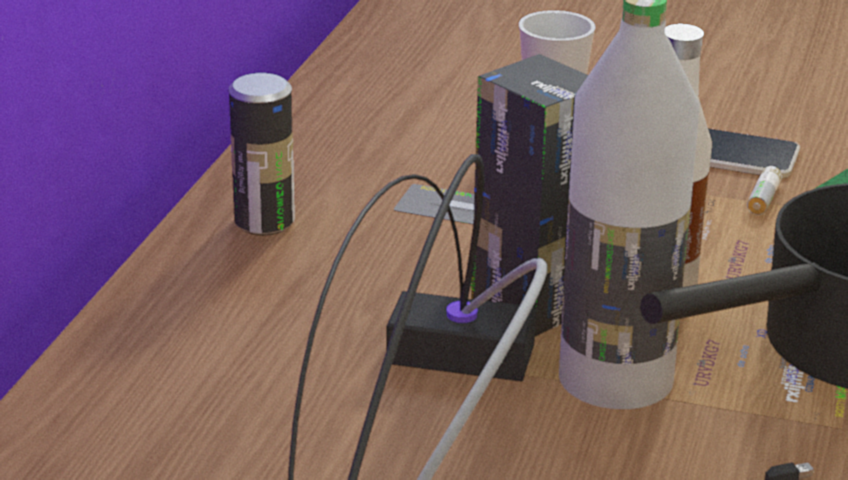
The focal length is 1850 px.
Determine whether the battery seen at (764, 190) or the box seen at (525, 179) is closer to the camera. Answer in JSON.
=> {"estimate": "box"}
Please tell me the depth of the plug seen at (789, 471) as seen from the camera. In meters, please. Answer in JSON.
=> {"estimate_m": 1.30}
Distance of the bottle seen at (627, 214) from the lens? In meters, please. Answer in JSON.
=> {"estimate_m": 1.31}
Is point (356, 225) located more distant from the camera compared to point (642, 242)? Answer in JSON.
=> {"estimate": false}
What's the camera depth reading for point (119, 430)? In meters, please. Answer in JSON.
=> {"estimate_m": 1.35}
